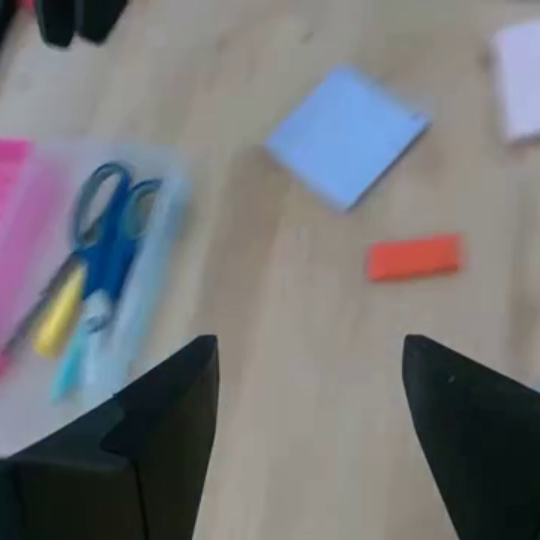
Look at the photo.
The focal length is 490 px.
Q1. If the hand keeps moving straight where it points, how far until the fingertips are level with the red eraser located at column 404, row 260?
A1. about 16.3 cm

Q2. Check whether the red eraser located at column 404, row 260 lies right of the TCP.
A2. yes

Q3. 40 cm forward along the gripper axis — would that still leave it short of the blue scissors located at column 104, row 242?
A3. no

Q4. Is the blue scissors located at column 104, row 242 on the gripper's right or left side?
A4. left

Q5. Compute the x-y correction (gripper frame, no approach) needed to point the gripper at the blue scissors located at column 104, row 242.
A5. left by 12.3 cm; down by 3.6 cm

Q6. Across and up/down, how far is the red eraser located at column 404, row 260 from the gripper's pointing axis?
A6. right by 6.5 cm; down by 3.0 cm

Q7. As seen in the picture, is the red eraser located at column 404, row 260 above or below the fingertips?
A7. above

